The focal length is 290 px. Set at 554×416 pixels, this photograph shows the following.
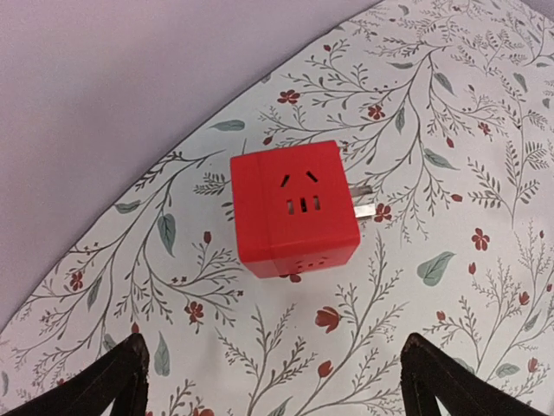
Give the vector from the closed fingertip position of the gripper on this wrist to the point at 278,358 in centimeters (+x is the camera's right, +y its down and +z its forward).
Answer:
(0.2, 4.4, 7.5)

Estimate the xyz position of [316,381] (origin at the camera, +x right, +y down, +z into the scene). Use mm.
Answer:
(26, 110, 159)

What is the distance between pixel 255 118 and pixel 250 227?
0.421 feet

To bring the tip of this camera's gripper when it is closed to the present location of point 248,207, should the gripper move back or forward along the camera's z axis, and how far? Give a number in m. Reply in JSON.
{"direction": "forward", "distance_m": 0.051}

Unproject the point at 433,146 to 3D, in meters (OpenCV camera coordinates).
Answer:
(0.129, -0.047, 0.213)

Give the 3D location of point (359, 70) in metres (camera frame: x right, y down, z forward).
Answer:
(0.080, -0.125, 0.250)

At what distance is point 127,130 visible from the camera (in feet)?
0.638

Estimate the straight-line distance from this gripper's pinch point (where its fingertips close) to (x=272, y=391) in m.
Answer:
0.093

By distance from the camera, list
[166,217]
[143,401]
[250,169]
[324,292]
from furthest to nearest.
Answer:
[166,217] → [324,292] → [250,169] → [143,401]

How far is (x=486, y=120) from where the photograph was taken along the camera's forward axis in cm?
21.8

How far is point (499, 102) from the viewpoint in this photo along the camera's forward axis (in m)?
0.225

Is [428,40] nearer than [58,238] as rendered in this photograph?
No

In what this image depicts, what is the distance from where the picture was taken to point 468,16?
0.284m

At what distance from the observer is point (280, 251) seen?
136 mm

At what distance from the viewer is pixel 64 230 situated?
0.200 metres

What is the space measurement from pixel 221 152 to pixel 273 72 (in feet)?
0.318

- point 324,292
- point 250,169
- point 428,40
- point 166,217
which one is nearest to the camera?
point 250,169

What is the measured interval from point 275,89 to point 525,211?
241 millimetres

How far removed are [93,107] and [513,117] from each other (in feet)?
1.181

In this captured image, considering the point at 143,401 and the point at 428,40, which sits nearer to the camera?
the point at 143,401

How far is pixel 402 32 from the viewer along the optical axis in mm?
271

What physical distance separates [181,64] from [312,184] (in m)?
0.133

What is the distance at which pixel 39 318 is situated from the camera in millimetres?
188

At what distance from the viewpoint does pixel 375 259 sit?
0.185 metres

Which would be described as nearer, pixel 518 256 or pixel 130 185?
pixel 518 256

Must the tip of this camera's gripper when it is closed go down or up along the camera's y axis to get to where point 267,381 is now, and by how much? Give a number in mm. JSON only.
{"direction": "down", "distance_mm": 59}

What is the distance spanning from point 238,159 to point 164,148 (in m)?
0.111
